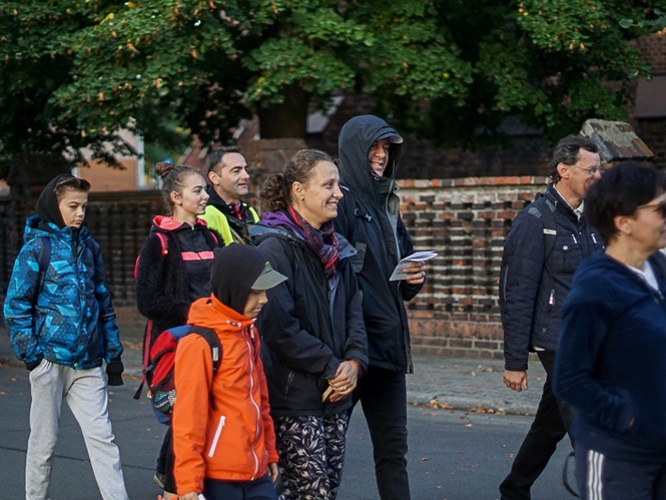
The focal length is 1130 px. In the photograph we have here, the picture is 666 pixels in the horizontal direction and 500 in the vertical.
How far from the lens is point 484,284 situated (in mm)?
12529

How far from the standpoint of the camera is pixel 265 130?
15709mm

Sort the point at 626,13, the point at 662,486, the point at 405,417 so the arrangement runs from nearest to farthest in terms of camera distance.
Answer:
1. the point at 662,486
2. the point at 405,417
3. the point at 626,13

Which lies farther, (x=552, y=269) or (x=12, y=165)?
(x=12, y=165)

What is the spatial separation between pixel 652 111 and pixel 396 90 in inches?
290

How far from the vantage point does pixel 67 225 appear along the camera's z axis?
6093 millimetres

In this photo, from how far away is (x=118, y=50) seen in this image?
12.3 meters

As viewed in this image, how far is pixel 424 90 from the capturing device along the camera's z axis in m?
13.1

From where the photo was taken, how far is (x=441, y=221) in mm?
12899

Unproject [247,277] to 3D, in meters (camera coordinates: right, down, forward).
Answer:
(-0.32, 0.10, 4.21)

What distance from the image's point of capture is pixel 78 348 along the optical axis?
5980mm

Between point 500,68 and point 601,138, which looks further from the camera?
point 500,68

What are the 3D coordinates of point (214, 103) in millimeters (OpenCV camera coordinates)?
(-1721, -2129, 16371)

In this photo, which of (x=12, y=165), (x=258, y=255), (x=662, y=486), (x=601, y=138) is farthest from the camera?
(x=12, y=165)

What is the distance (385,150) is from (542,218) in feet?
2.89

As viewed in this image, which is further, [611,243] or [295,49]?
[295,49]

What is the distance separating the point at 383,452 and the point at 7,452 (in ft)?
12.4

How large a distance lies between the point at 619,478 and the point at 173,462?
1580mm

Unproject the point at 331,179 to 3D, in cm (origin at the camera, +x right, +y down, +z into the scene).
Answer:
(0, -30, 486)

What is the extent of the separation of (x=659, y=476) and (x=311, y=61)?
9536 mm

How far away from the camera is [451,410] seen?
9966mm

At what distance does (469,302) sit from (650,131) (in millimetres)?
8026

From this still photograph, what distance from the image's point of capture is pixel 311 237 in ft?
15.7
